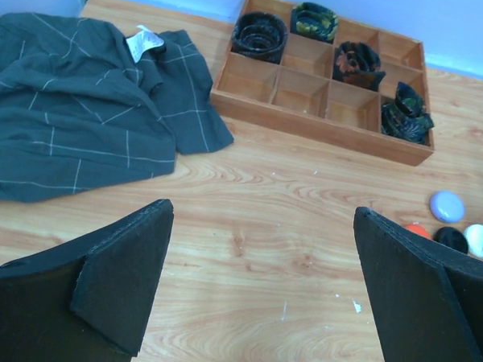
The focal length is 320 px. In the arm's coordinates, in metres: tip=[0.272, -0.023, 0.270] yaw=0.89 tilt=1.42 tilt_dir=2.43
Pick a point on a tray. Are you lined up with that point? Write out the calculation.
Tray: pixel (292, 96)
Where the gripper would land if it went straight down: (223, 299)
Offset right in the image ~ 0.088 m
Offset up in the image ~ 0.322 m
Image right, in the arm's axes = (cos(yaw), sin(yaw)) = (cos(0.89), sin(0.89)) = (0.629, 0.777)
Image up, in the arm's axes = (-sin(yaw), cos(yaw)) = (-0.777, 0.629)
Move = offset right * image right + offset up * image up = 0.088 * (0.629, 0.777) + 0.322 * (-0.777, 0.629) = (-0.195, 0.271) m
Target = tip + move = (0.272, -0.023) + (-0.195, 0.271) = (0.077, 0.248) m
Distance to move = sqrt((-0.195)**2 + 0.271**2) = 0.334 m
Lined up (within 0.02 m)? 0.334 >= 0.02, so no
